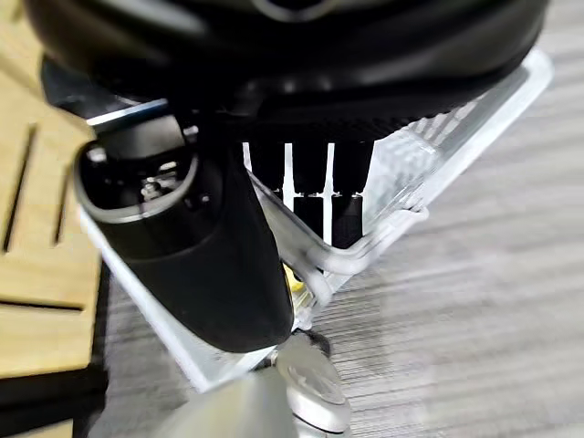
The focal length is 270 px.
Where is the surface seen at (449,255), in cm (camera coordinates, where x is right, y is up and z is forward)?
(34.6, -6.3, 60.0)

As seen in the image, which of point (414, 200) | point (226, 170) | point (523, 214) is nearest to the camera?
point (226, 170)

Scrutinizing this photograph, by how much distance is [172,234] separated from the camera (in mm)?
57

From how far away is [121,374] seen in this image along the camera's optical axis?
0.64 m

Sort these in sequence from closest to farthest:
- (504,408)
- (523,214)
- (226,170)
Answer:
(226,170) → (504,408) → (523,214)

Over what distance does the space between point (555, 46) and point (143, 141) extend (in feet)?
3.68

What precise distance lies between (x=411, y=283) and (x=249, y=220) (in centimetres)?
60.4

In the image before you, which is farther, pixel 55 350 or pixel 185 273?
pixel 55 350

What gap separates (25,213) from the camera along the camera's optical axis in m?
0.54

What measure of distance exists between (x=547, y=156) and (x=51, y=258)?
1.12m

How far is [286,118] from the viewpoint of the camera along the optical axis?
5.6 cm

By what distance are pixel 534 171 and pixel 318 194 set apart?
728 millimetres

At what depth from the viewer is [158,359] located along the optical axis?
63.8 cm

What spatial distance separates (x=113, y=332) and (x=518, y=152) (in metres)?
1.07

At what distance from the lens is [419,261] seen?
60.8 centimetres

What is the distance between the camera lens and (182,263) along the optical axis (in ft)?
0.21

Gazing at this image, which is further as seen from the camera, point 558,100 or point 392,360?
point 558,100

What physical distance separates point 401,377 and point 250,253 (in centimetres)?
59.8

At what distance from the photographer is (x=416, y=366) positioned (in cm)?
54.3

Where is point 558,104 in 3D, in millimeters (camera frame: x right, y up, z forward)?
(667, 305, 674)

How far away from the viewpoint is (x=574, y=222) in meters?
0.58

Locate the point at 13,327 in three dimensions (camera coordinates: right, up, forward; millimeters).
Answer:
(-487, -176, 474)

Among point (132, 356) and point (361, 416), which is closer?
point (361, 416)
